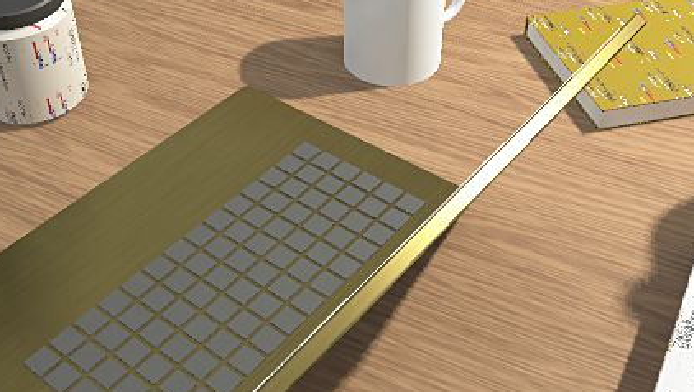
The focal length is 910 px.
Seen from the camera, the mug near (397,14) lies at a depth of 723 mm.
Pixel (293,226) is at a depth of 627 mm.
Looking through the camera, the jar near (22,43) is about 674 mm away.
